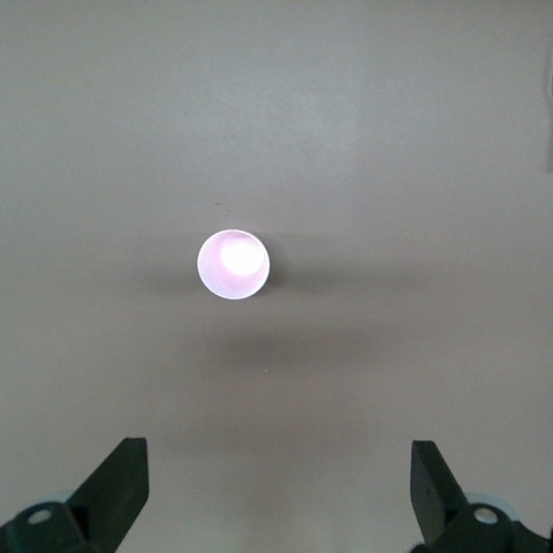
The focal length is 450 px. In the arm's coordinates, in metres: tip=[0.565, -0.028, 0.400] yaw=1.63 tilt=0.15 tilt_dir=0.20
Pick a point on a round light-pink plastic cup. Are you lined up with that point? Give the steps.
Round light-pink plastic cup: at (233, 264)
Going straight down, the gripper lands at: (294, 254)
Offset right in the picture: about -0.075 m
Offset up in the picture: about -0.008 m
Picture right, in the arm's axes = (cos(yaw), sin(yaw)) = (cos(1.63), sin(1.63)) = (-0.059, 0.998)
Picture up, in the arm's axes = (-sin(yaw), cos(yaw)) = (-0.998, -0.059)
Move = offset right * picture right + offset up * picture up = -0.075 * (-0.059, 0.998) + (-0.008) * (-0.998, -0.059) = (0.012, -0.074) m
Target = tip + move = (0.565, -0.028) + (0.012, -0.074) = (0.577, -0.102) m
Distance to move = sqrt(0.012^2 + (-0.074)^2) = 0.075 m
Lined up (within 0.02 m)? 0.075 >= 0.02, so no
